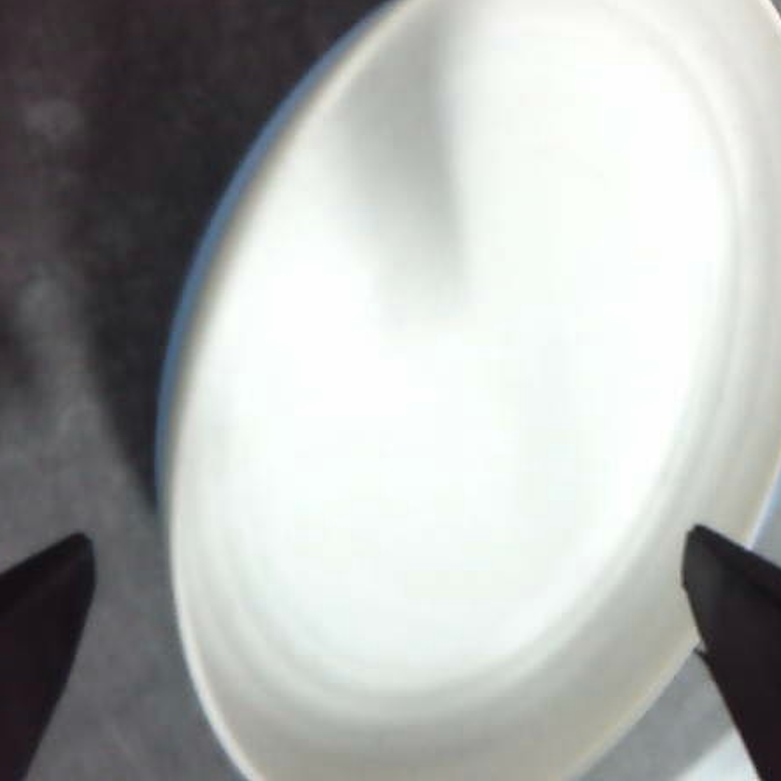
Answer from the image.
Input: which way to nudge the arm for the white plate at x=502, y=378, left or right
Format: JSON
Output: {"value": "right"}
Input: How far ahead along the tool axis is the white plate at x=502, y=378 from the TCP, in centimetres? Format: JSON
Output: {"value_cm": 7.7}
